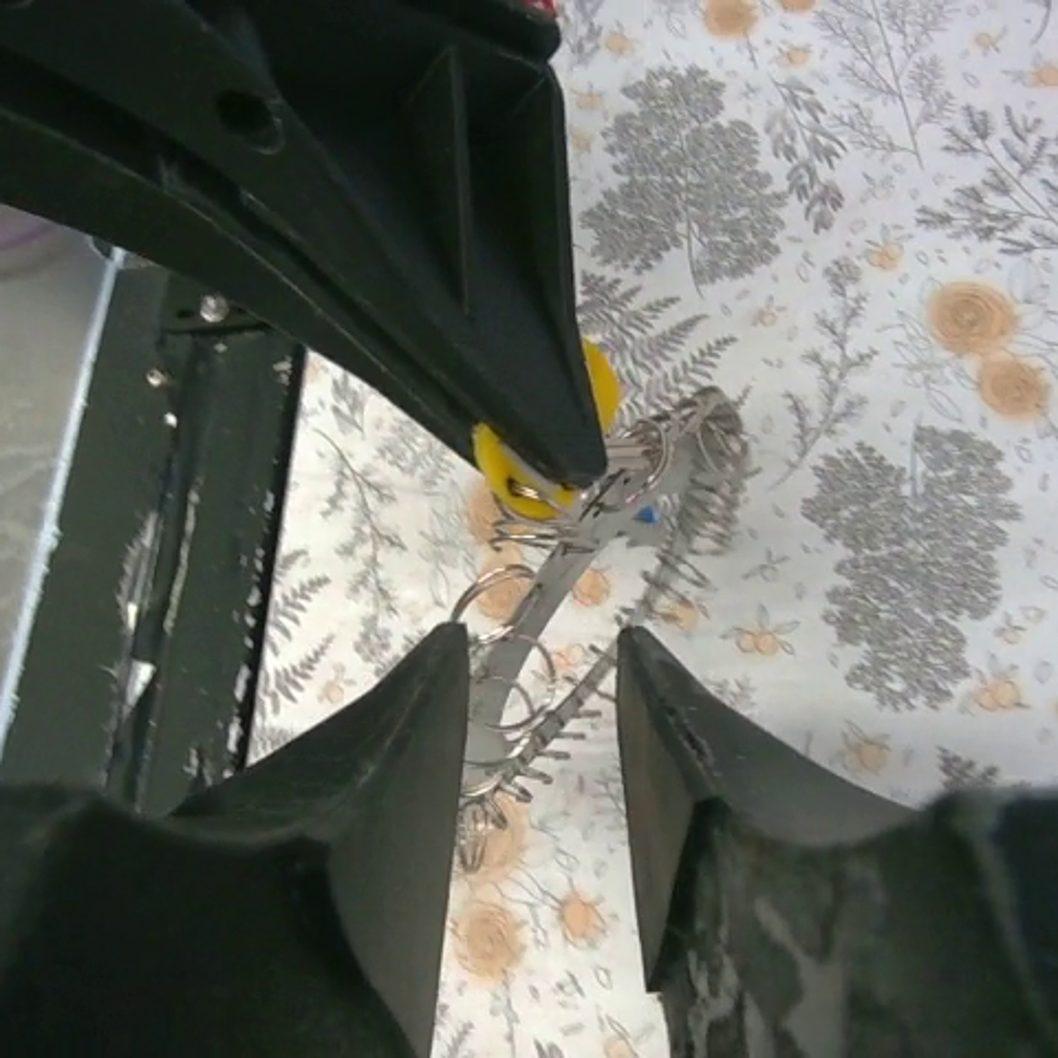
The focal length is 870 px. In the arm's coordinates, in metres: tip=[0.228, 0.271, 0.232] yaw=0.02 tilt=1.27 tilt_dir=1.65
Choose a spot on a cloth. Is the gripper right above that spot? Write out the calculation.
Cloth: at (937, 230)
Spot straight below the gripper: (644, 792)
Offset right in the image ~ 0.156 m
Offset up in the image ~ 0.267 m
Image right, in the arm's axes = (cos(yaw), sin(yaw)) = (cos(0.02), sin(0.02)) = (1.000, 0.020)
Image up, in the arm's axes = (-sin(yaw), cos(yaw)) = (-0.020, 1.000)
Move = offset right * image right + offset up * image up = 0.156 * (1.000, 0.020) + 0.267 * (-0.020, 1.000) = (0.151, 0.270) m
New position = tip + move = (0.228, 0.271) + (0.151, 0.270) = (0.379, 0.541) m
Distance to move = sqrt(0.151**2 + 0.270**2) = 0.309 m
Lined up (within 0.02 m)? 0.309 >= 0.02, so no
